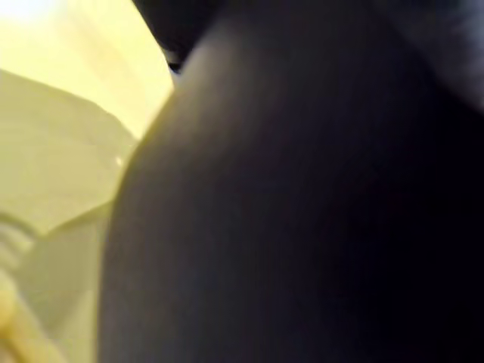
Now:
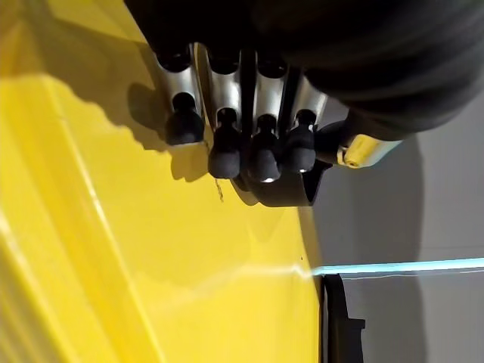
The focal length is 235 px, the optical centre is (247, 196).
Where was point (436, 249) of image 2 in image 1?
hidden
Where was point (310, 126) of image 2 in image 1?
moved
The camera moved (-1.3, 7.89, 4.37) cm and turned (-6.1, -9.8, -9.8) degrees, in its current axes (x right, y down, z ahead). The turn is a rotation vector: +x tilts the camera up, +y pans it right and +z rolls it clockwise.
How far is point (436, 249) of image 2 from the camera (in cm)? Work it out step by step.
Match in image 1: hidden, so can't triangulate
Estimated depth ≈ 69.4 cm
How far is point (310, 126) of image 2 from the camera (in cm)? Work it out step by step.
Match in image 1: it moved, so can't triangulate
Estimated depth ≈ 9.8 cm
